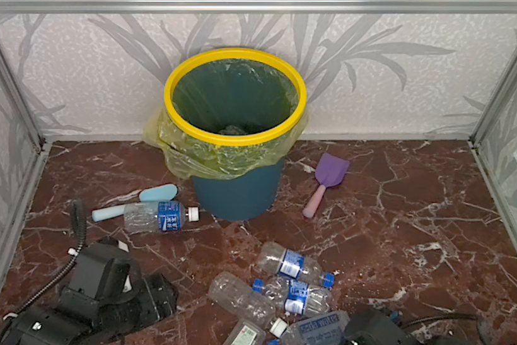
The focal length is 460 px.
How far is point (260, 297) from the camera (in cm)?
91.3
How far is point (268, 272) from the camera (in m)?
0.982
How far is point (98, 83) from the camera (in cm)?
115.4
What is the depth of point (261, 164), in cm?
85.8
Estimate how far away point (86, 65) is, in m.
1.108
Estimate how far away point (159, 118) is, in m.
0.912
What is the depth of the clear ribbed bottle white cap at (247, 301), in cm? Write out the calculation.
Edges: (207, 277), (287, 325)
True span ≈ 17.9 cm
Span in pixels = √((287 − 207)² + (325 − 277)²) = 93 px
Distance = focal length × true span / span in pixels = 460 × 17.9 / 93 = 88.5 cm
